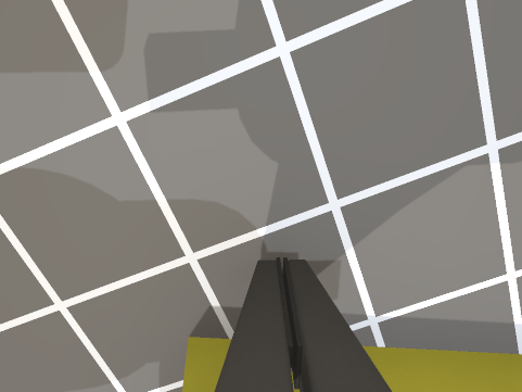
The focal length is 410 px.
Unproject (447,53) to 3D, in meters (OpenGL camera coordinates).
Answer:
(0.043, 0.033, -0.099)

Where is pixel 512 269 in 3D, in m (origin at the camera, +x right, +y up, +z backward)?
(0.073, -0.021, -0.123)

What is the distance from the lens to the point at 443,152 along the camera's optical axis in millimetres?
108

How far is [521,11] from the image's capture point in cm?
9.7

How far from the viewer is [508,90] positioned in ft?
0.338

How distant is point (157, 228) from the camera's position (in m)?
0.109

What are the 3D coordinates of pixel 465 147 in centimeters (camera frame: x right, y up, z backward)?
(5.2, 1.2, -10.8)

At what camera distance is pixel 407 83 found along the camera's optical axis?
0.329 feet

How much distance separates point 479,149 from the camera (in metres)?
0.108

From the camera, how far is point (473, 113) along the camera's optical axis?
0.343 ft

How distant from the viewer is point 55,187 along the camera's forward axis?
0.336 ft

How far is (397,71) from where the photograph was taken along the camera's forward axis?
99 millimetres
